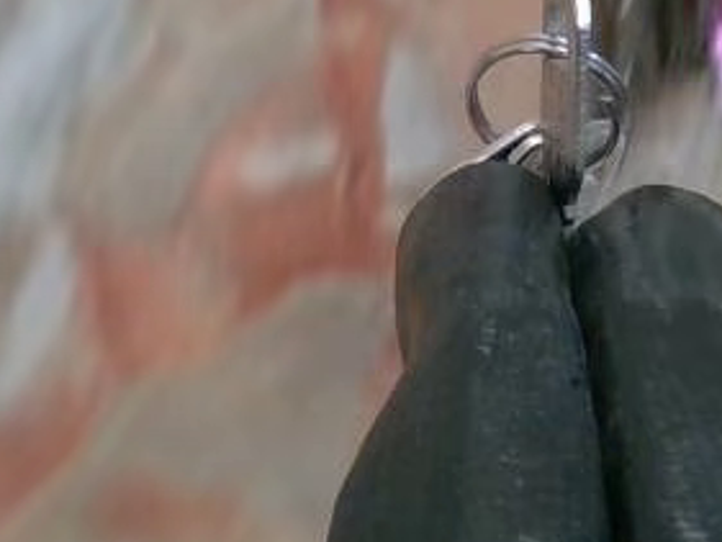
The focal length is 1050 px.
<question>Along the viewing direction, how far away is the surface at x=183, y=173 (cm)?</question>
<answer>About 21 cm</answer>
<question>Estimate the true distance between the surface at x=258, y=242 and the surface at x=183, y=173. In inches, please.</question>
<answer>About 1 in</answer>
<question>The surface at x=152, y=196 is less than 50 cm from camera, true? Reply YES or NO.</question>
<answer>YES</answer>
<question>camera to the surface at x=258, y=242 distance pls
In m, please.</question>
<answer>About 0.23 m</answer>
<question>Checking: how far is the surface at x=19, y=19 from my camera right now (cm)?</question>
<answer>About 18 cm</answer>
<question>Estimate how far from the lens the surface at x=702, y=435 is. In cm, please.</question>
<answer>About 6 cm</answer>
